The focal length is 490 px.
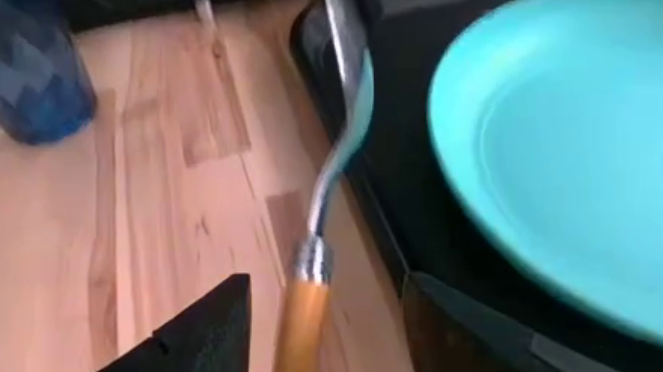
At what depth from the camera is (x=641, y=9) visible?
33.8 centimetres

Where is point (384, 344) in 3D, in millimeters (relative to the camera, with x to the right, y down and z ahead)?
(24, 73, 226)

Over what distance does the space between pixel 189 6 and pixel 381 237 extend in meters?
0.279

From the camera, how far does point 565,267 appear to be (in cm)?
23.5

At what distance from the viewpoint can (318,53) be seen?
1.170 ft

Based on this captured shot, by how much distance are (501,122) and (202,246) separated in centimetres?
18.8

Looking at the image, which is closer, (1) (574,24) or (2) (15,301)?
(2) (15,301)

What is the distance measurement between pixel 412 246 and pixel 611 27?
8.20 inches

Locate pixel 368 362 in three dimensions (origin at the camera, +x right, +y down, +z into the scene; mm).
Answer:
(16, 80, 221)

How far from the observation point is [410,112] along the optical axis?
1.049 feet

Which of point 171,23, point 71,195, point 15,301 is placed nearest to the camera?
point 15,301

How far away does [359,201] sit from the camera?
0.266 m

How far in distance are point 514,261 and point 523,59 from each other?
0.521 ft

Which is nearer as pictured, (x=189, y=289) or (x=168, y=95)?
(x=189, y=289)

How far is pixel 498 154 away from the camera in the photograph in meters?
0.287

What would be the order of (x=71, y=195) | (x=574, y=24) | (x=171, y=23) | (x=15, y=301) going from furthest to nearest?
(x=171, y=23) > (x=574, y=24) > (x=71, y=195) > (x=15, y=301)

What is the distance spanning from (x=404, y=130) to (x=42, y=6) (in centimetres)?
22.4

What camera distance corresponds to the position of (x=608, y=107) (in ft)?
1.021

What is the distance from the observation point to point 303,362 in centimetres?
10.6

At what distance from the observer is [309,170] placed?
29.4 centimetres

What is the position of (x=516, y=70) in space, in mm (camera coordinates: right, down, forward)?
(114, -72, 321)

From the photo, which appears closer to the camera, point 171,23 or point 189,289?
point 189,289

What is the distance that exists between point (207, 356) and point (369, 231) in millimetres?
203
